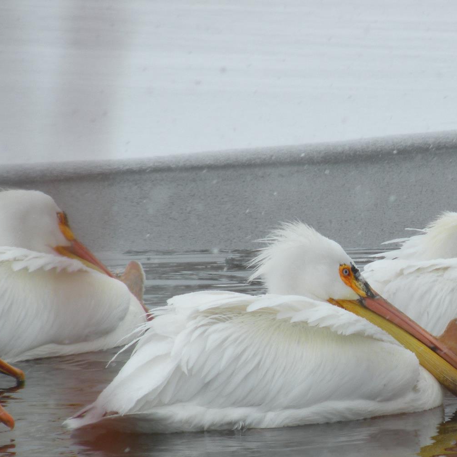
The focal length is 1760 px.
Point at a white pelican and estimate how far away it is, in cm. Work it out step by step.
Position in the image: (282, 352)
Edge pixels: (66, 423), (445, 345)
Apparent size = √((445 − 66)² + (423 − 345)²) = 387 px
True size ≈ 63.0 cm
Distance from the camera = focal length × true size / apparent size = 1760 × 63.0 / 387 = 286.5 cm
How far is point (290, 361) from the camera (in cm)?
284.7
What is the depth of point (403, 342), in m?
3.04
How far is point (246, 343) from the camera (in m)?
2.81
